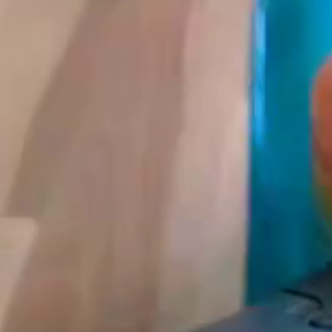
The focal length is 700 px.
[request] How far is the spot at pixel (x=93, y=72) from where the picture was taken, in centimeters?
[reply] 22.4
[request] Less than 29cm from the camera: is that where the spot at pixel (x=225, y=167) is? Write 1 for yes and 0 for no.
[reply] 1
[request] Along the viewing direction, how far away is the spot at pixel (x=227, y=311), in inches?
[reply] 6.7
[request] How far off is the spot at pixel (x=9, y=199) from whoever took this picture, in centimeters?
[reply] 20.0
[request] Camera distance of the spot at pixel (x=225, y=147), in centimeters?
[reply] 20.0
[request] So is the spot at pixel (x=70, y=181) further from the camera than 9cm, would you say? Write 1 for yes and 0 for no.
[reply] 1
